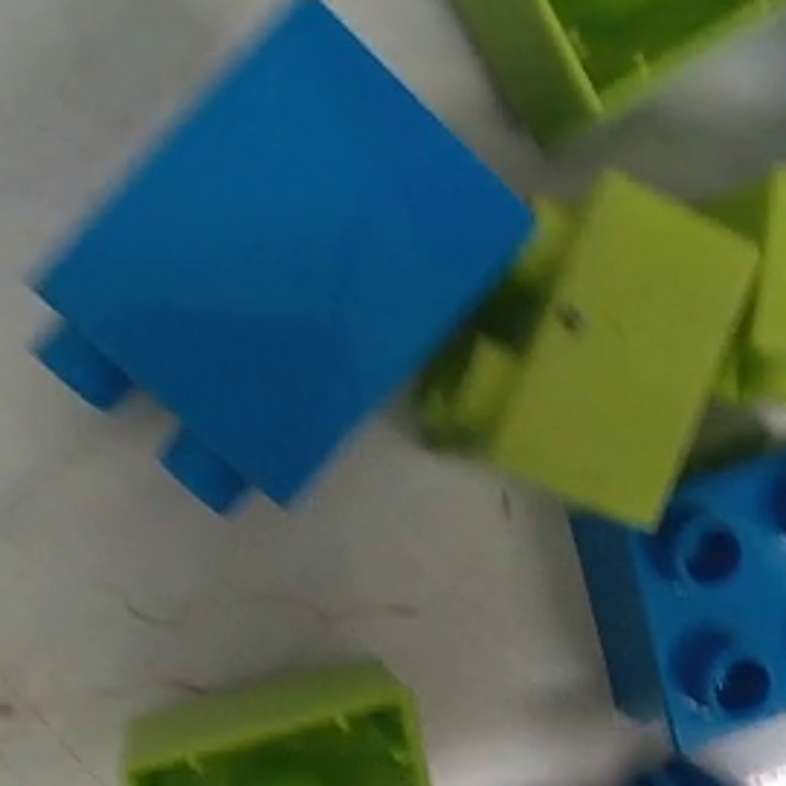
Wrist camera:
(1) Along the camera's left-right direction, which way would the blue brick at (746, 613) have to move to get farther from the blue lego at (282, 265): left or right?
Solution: right
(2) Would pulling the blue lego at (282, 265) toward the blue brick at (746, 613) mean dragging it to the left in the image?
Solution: no
